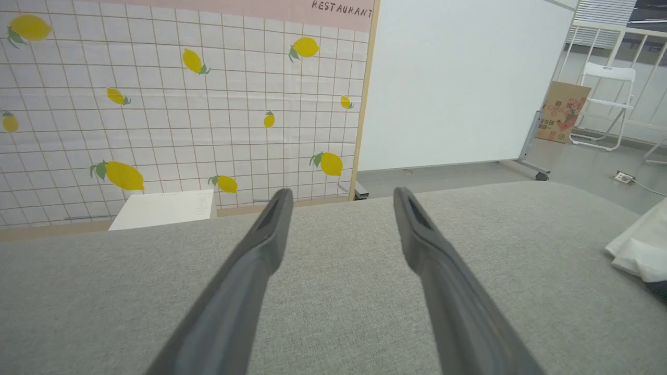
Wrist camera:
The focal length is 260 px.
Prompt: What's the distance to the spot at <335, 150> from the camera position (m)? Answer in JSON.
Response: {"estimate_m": 0.868}

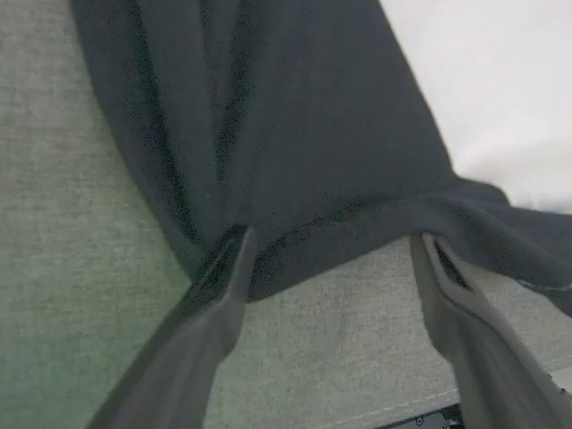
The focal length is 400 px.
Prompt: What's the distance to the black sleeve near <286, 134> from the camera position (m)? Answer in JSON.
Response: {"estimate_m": 0.125}

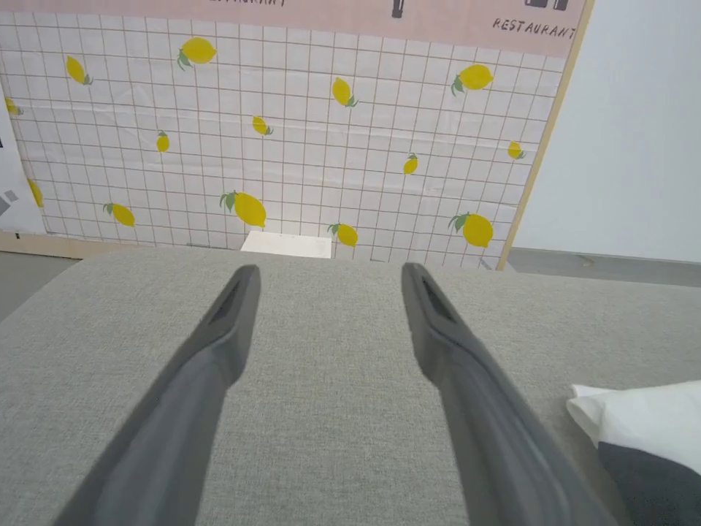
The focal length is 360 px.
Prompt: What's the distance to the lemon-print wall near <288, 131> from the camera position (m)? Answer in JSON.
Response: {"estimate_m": 0.823}

